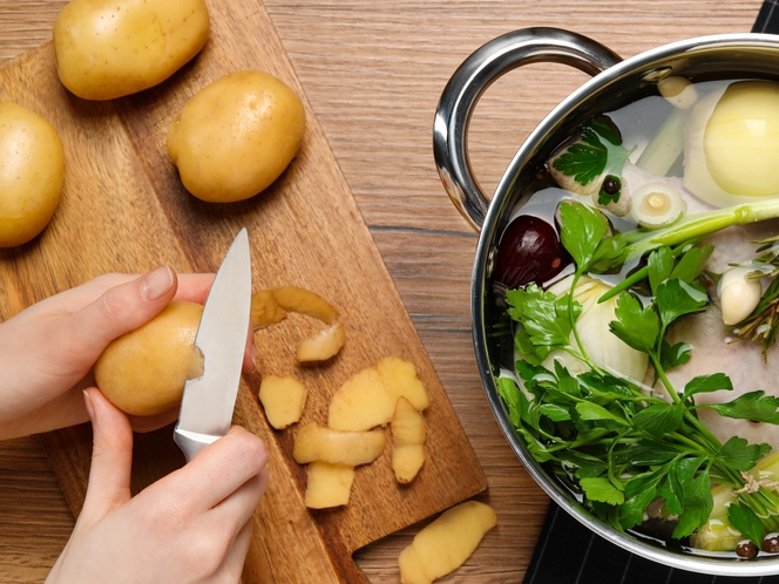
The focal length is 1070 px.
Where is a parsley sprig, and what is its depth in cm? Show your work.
Location: (625, 414)
Opposite edges: (560, 208), (757, 538)
Apparent span = √((757 − 560)² + (538 − 208)²) = 384 px
True span ≈ 18.3 cm
Distance from the camera = focal length × true span ÷ apparent span = 1070 × 18.3 ÷ 384 = 51.0 cm
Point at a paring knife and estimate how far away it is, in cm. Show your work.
Location: (218, 353)
Opposite edges: (188, 461), (244, 229)
Apparent span = √((244 − 188)² + (461 − 229)²) = 239 px
True span ≈ 11.7 cm
Distance from the camera = focal length × true span ÷ apparent span = 1070 × 11.7 ÷ 239 = 52.4 cm
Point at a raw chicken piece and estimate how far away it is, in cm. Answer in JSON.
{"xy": [751, 378], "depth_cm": 52.4}
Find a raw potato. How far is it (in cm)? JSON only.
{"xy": [5, 176], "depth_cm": 56.3}
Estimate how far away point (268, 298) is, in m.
0.585
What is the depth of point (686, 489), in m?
0.503
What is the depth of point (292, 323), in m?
0.594
